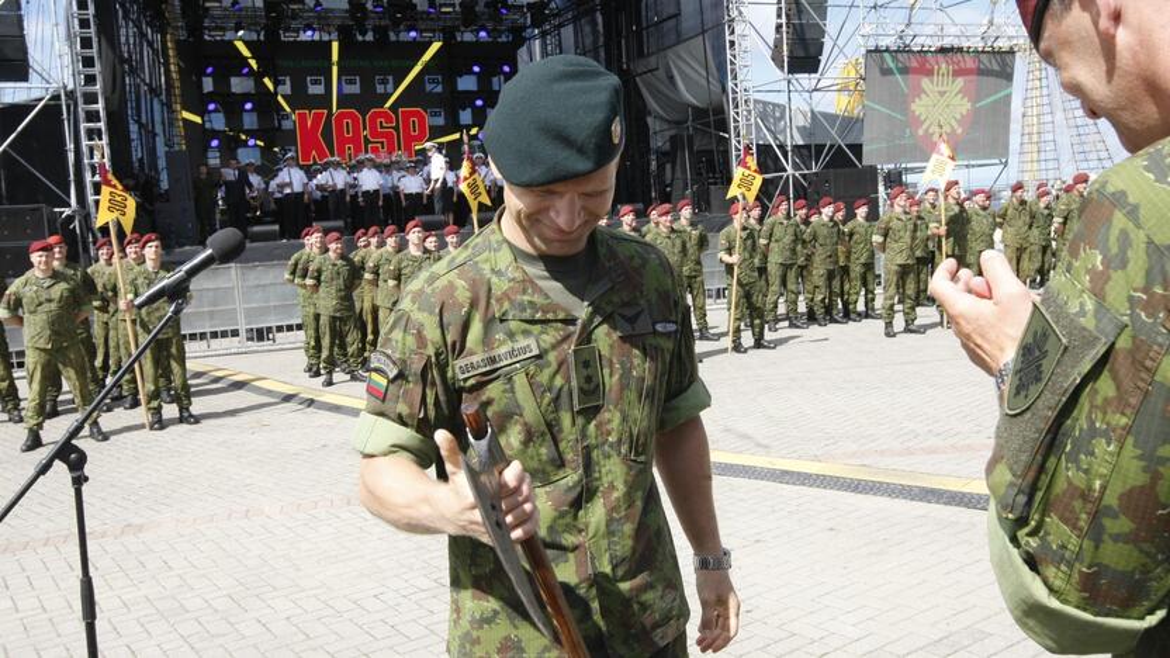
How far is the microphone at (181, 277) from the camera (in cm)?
323.4
